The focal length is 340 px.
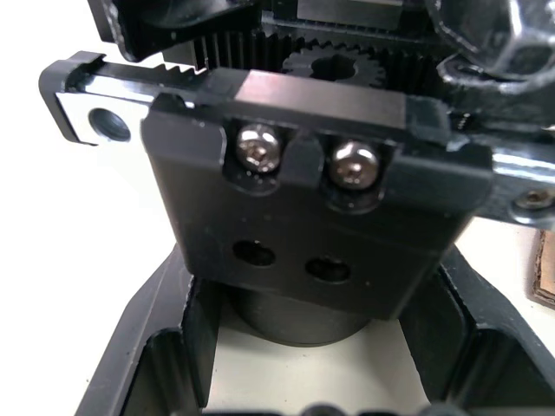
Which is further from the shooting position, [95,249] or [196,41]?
[95,249]

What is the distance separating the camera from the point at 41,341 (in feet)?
0.270

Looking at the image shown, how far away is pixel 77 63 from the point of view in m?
0.056

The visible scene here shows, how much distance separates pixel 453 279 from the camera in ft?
0.209

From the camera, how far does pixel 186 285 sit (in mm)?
64

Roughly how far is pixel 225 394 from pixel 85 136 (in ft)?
0.208

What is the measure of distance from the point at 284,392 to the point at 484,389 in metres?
0.041

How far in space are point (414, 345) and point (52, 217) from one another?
107 mm

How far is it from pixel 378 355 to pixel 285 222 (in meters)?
0.056

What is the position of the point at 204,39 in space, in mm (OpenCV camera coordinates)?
(-13, -30, 61)

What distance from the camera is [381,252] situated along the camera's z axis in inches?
1.90

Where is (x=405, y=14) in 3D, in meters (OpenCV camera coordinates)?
(0.021, -0.032, 0.058)

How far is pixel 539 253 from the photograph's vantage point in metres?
0.102

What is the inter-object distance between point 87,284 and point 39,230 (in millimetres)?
26

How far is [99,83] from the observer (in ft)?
0.184

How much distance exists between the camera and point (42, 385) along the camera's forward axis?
0.077m

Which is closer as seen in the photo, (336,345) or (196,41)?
(196,41)

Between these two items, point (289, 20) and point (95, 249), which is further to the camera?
point (95, 249)

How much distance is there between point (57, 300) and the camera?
8.9 centimetres

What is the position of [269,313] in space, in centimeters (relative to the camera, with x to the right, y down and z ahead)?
(-0.2, 2.3, 7.5)

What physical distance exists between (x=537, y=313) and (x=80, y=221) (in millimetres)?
133
